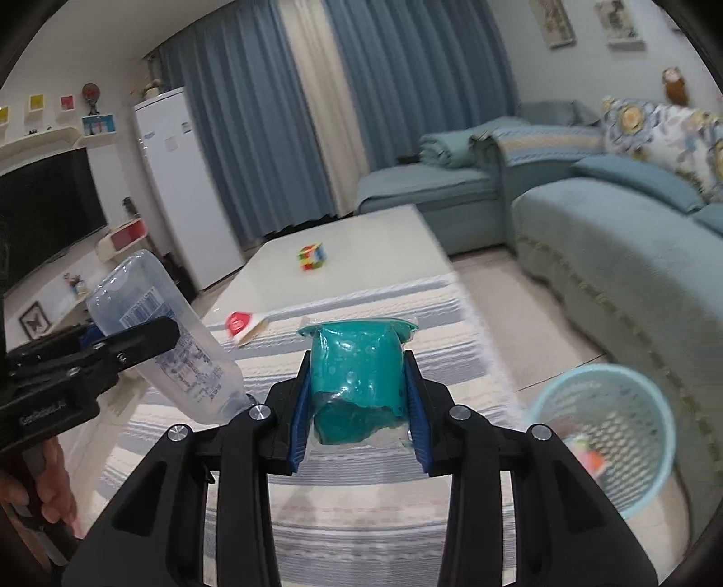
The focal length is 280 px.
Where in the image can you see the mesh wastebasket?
[606, 434]

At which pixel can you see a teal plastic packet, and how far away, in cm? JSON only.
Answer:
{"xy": [357, 384], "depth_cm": 9.2}

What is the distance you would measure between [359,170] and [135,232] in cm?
182.9

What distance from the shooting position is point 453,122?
1.91m

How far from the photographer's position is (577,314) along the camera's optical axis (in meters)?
0.73

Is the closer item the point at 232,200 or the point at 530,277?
the point at 530,277

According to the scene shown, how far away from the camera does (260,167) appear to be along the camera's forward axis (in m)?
2.10

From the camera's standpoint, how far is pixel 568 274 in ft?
2.48

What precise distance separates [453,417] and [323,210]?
239.4 cm

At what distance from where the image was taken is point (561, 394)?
1.138 ft

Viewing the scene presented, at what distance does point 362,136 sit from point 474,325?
82.18 inches

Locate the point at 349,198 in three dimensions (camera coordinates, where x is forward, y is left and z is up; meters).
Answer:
(2.266, 0.086, 0.799)

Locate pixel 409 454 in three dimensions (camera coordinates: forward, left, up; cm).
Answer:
(26.9, -5.5, -17.9)

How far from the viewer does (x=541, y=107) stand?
1.36 m

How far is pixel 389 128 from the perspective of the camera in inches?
78.09

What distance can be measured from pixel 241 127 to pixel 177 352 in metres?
2.49

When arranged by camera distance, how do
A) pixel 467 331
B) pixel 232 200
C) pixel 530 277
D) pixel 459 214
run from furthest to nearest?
pixel 232 200 > pixel 459 214 > pixel 530 277 > pixel 467 331

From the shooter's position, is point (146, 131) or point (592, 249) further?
point (146, 131)

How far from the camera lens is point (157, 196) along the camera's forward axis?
5.329 feet
